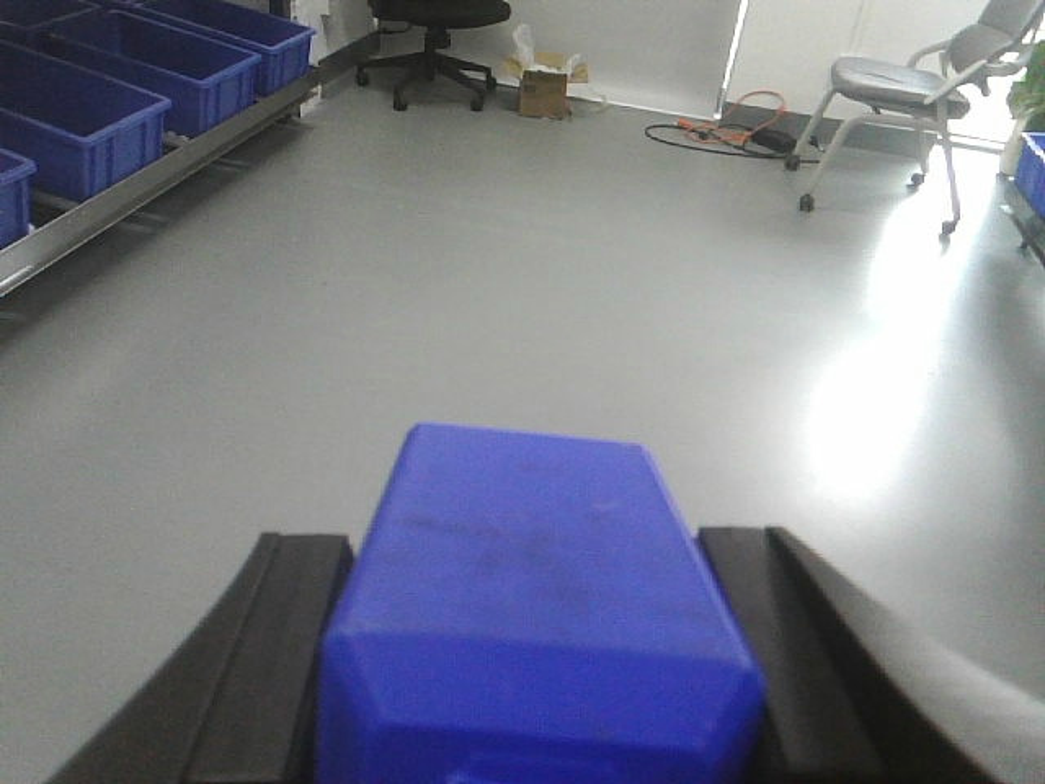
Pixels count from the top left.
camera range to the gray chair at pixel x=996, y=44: 254.1 centimetres
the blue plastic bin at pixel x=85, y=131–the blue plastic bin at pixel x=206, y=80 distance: 33.5 centimetres
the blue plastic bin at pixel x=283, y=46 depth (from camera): 257.9 centimetres
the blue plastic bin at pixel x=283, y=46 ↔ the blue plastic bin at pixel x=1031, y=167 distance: 229.8 centimetres
